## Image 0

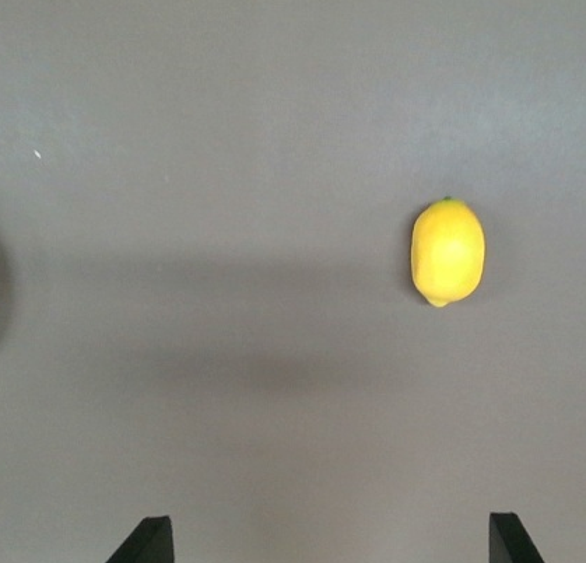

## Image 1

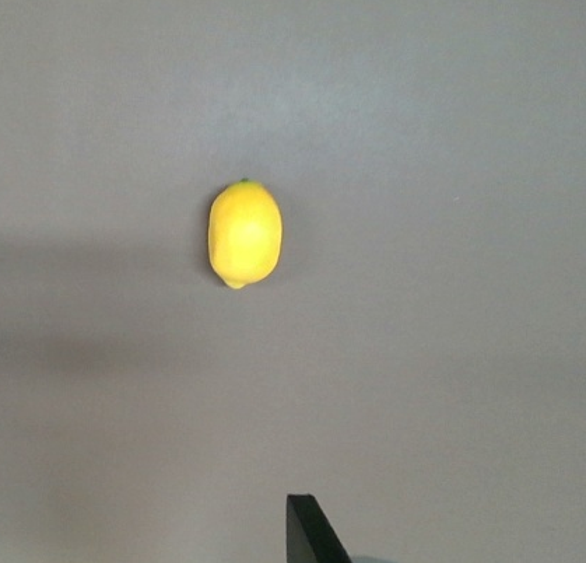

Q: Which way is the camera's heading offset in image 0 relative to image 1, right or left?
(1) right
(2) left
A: (2) left
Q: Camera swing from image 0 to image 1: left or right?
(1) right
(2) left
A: (1) right
